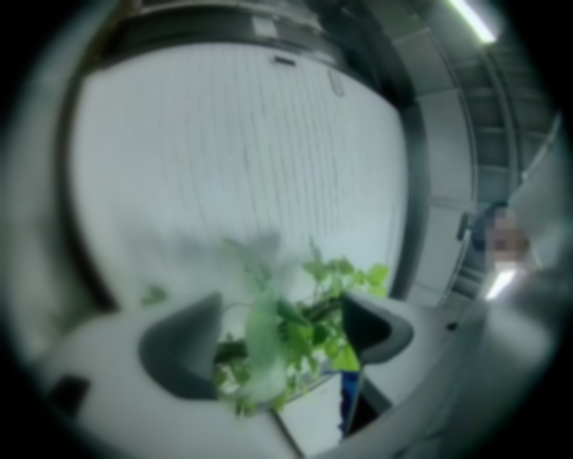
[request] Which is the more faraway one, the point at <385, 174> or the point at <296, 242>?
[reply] The more distant is the point at <385, 174>.
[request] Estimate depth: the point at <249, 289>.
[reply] Roughly 808 millimeters.
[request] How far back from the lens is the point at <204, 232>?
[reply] About 631 millimeters from the camera.
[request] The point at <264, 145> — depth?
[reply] Roughly 662 millimeters from the viewpoint.
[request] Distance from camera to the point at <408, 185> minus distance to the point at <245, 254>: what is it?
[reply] The gap is 1159 millimeters.
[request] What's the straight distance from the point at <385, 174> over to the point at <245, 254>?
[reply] They're about 1603 millimeters apart.
